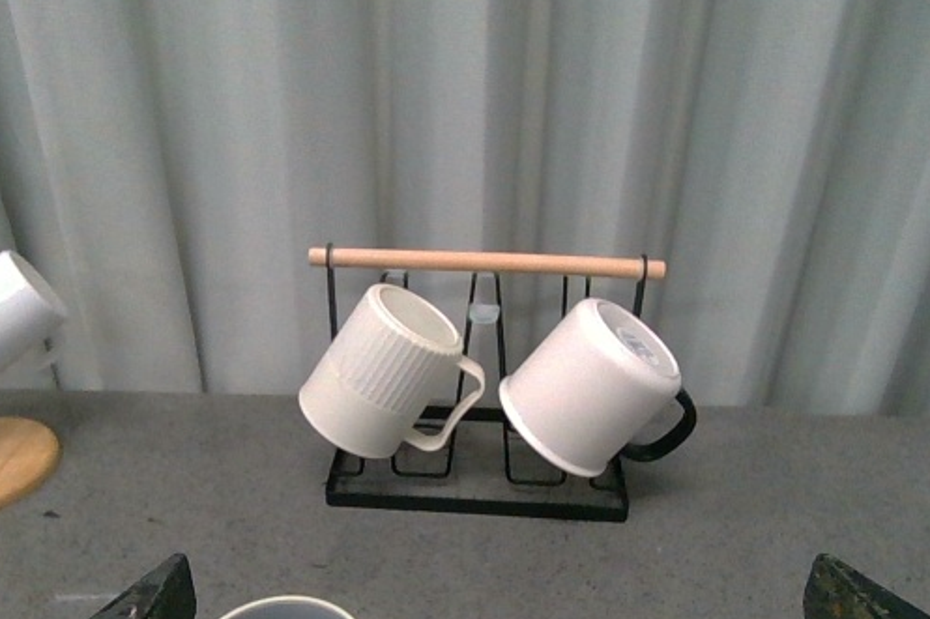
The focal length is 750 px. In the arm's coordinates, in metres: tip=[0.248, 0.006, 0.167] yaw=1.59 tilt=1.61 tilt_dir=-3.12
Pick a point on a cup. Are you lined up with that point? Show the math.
Cup: pixel (392, 356)
Spot straight below the gripper: below the picture
Offset right in the picture: about -0.033 m
Offset up in the picture: about 0.362 m
Picture right, in the arm's axes = (cos(yaw), sin(yaw)) = (cos(1.59), sin(1.59)) = (-0.019, 1.000)
Picture up, in the arm's axes = (-sin(yaw), cos(yaw)) = (-1.000, -0.019)
Move = offset right * picture right + offset up * picture up = -0.033 * (-0.019, 1.000) + 0.362 * (-1.000, -0.019) = (-0.361, -0.040) m
Goal = tip + move = (0.248, 0.006) + (-0.361, -0.040) = (-0.113, -0.034) m
Distance to move = sqrt((-0.361)^2 + (-0.040)^2) = 0.363 m
Lined up (within 0.02 m)? 0.363 >= 0.02, so no
